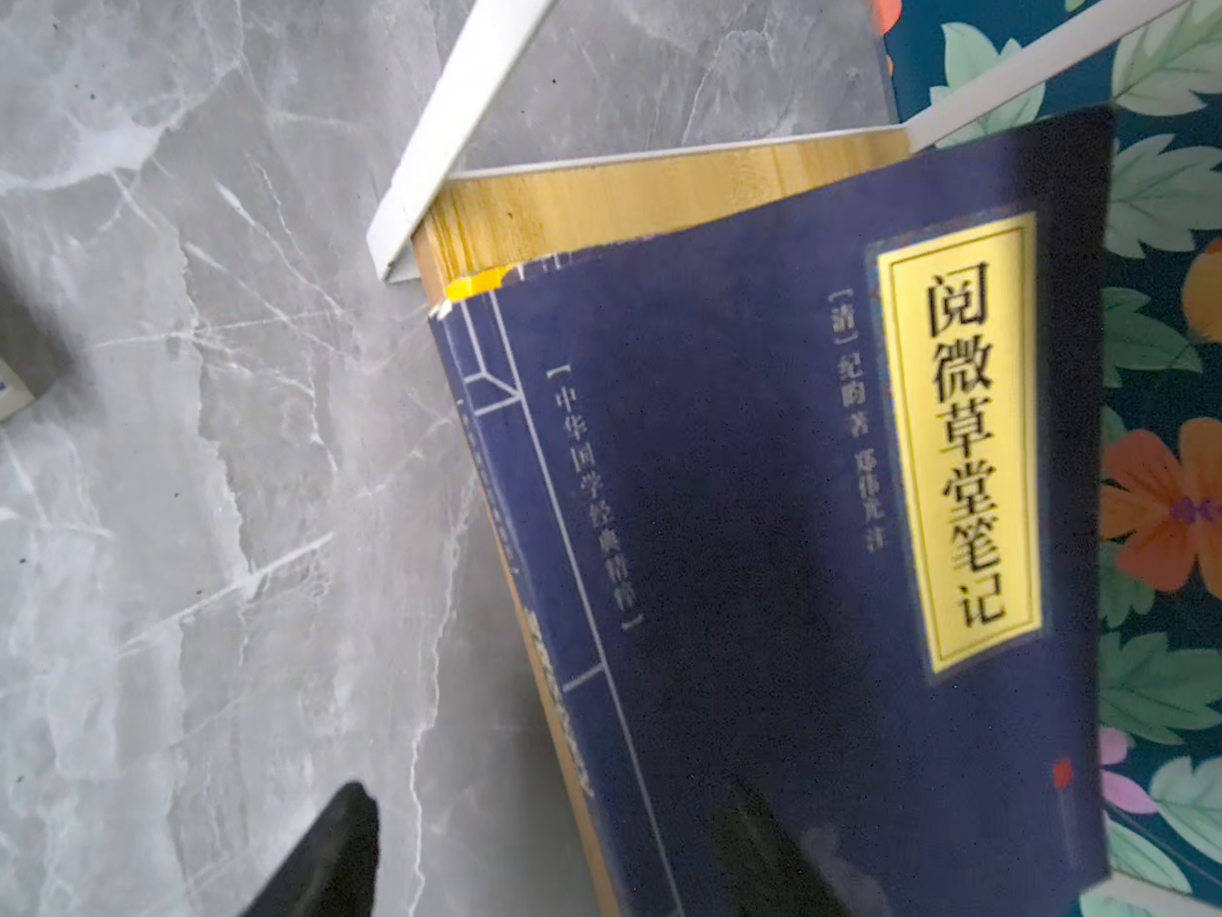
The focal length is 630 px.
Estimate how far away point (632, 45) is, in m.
0.227
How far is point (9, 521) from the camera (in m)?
0.136
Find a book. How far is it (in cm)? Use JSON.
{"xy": [777, 406], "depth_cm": 12.5}
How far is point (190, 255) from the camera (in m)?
0.155
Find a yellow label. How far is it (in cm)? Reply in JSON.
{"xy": [959, 285], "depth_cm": 13.1}
